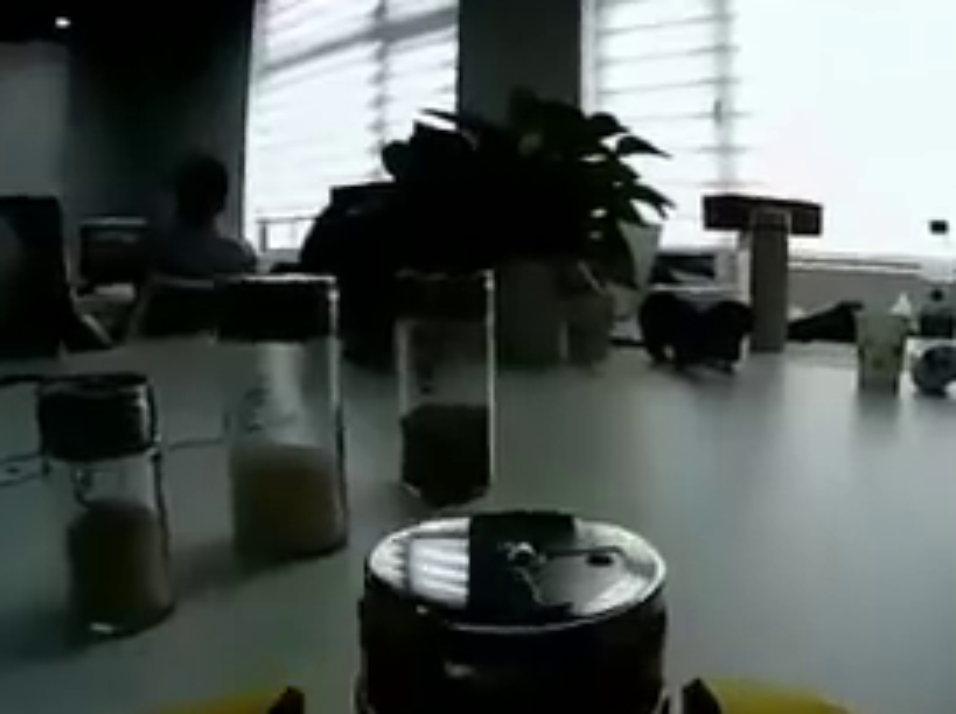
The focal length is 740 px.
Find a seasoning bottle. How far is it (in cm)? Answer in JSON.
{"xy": [278, 320], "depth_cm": 28.9}
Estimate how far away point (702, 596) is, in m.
0.276
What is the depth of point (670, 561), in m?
0.312
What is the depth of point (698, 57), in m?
2.398
